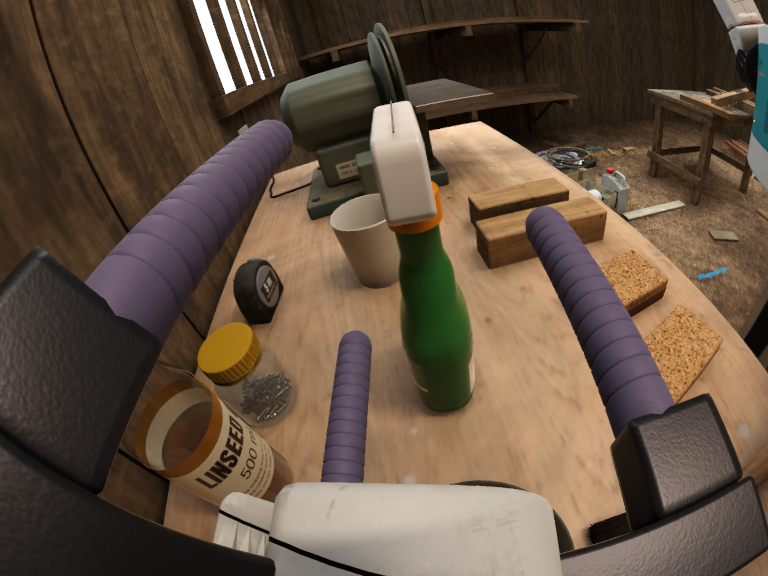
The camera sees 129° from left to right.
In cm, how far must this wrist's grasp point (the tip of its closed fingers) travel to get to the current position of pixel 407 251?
6.0

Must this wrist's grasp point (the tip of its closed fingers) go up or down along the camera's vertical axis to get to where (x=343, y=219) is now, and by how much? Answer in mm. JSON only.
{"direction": "up", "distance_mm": 64}

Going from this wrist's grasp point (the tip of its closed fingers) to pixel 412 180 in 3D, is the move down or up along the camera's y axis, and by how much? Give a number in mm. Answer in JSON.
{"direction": "up", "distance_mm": 27}

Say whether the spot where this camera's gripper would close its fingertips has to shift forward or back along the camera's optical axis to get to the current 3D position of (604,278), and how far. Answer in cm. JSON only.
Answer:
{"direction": "back", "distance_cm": 5.3}

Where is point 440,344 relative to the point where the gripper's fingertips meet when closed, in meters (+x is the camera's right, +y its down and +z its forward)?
(0.033, 0.056, 0.074)

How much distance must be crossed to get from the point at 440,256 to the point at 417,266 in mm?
15

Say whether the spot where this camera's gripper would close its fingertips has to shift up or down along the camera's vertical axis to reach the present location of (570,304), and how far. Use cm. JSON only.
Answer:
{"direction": "down", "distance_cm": 2.5}

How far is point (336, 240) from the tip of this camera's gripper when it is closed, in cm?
39.8

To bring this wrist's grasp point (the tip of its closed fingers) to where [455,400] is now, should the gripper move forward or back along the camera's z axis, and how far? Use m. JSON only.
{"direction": "forward", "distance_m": 0.113}

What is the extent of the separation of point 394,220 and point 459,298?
0.306 feet

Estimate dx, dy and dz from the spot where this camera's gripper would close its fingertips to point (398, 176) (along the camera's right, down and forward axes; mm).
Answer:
(3, -29, 4)

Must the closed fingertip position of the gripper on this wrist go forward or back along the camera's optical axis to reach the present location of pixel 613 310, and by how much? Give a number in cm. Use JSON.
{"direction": "back", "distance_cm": 6.4}

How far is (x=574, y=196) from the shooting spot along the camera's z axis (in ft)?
1.555

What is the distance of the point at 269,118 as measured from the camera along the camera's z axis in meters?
0.999

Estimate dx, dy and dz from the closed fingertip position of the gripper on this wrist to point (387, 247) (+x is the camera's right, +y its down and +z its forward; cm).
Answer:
(0.0, -2.5, 23.4)

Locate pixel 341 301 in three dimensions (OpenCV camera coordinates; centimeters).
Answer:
(-5.2, 1.6, 41.2)

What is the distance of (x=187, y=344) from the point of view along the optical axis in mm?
383

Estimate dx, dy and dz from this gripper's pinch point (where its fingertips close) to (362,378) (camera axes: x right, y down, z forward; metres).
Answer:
(-0.013, 0.061, 0.011)

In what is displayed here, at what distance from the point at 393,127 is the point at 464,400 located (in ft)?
0.685

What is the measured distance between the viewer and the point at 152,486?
0.241 metres
